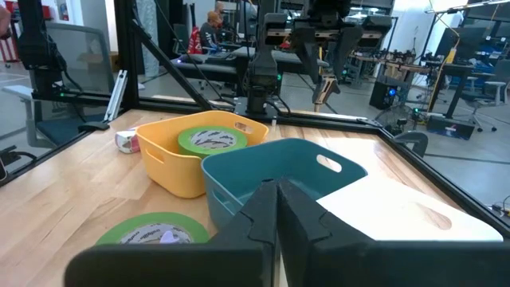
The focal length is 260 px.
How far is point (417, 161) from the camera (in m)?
0.556
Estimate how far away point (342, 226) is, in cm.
6.4
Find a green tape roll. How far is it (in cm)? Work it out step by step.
Pixel: (204, 140)
Edges: (179, 146), (244, 133)
Size in the image = √((244 - 179)² + (146 - 133)²) = 66 px
Actual size ≈ 11.8 cm
Depth = focal length × actual size / size in the image = 260 × 11.8 / 66 = 46.5 cm
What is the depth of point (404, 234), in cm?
24.7
